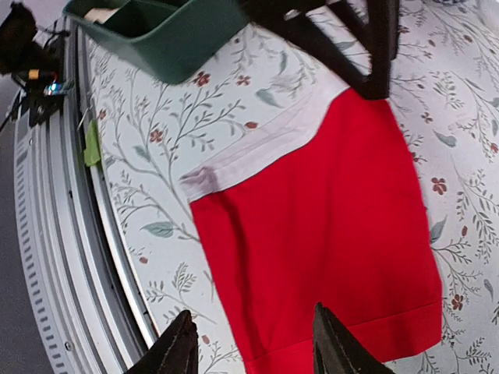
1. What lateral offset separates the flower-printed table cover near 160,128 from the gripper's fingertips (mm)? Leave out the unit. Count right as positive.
-92
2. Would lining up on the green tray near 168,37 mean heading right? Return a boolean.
false
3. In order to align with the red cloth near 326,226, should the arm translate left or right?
right
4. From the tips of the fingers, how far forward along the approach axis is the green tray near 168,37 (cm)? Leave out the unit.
17.5
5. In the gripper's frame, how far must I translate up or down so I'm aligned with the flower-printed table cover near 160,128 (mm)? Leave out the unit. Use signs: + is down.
-30
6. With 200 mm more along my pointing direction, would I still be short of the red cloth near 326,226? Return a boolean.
false
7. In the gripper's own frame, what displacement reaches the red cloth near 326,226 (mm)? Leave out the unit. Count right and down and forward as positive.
(55, 22, 97)
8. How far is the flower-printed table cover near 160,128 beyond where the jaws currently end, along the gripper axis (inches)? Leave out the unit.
7.6
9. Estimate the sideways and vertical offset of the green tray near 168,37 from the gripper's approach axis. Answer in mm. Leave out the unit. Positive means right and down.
(-72, -119)
